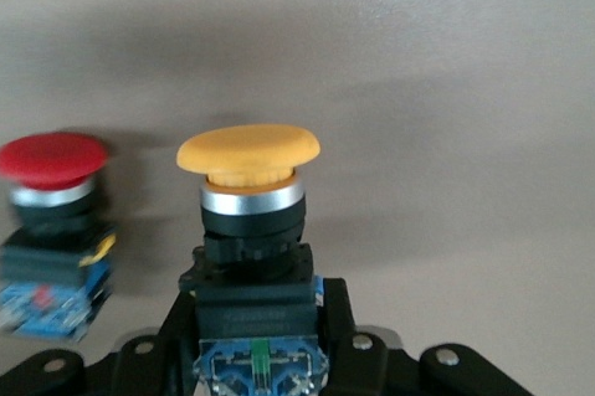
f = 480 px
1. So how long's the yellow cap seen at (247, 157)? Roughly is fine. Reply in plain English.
That's around 4 centimetres.
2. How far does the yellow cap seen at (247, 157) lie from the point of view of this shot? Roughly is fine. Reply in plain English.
13 centimetres.
